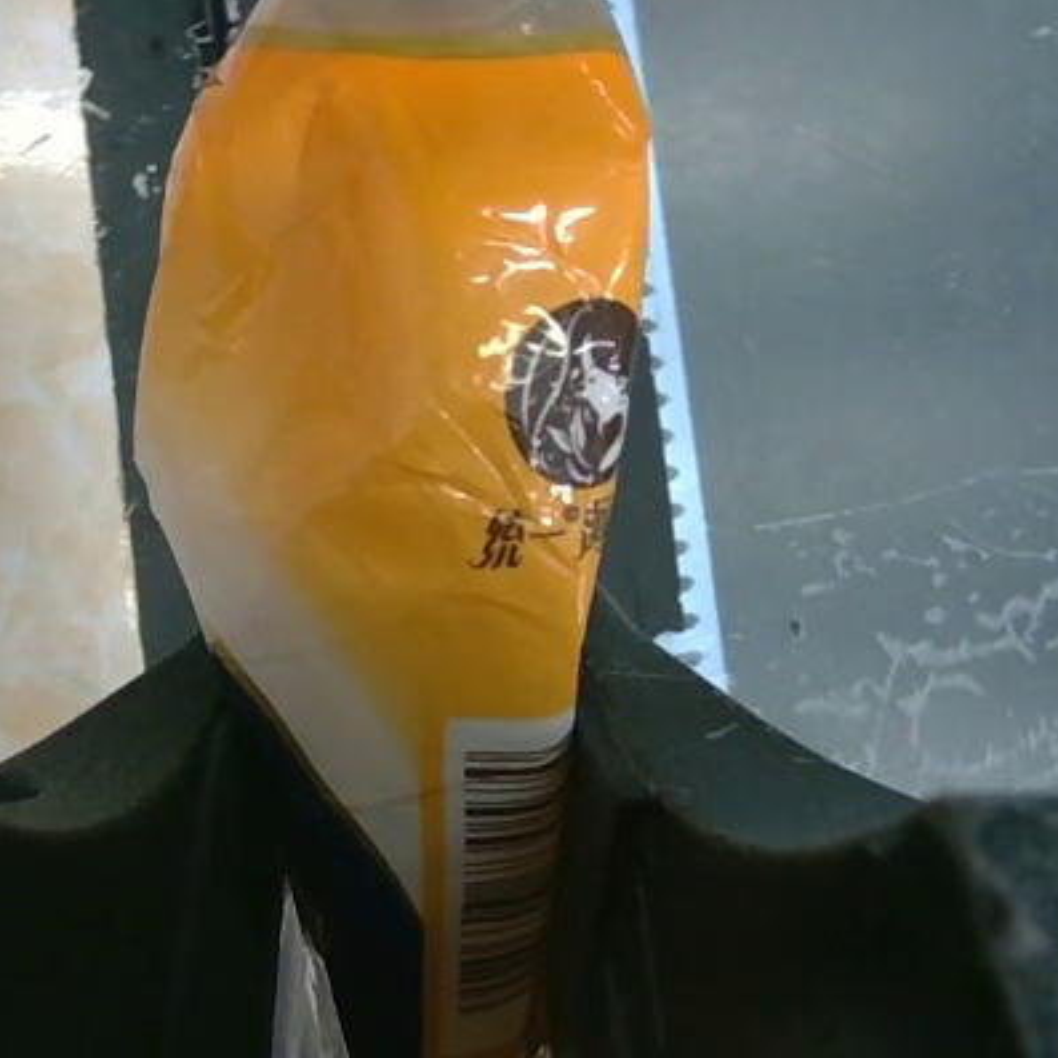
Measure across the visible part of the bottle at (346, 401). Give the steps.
Physical size ≈ 3.8 cm
Edges: (143, 374), (621, 438)
Apparent size = √((621 − 143)² + (438 − 374)²) = 482 px
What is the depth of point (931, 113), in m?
0.403
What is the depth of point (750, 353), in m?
0.358
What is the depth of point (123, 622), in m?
0.279
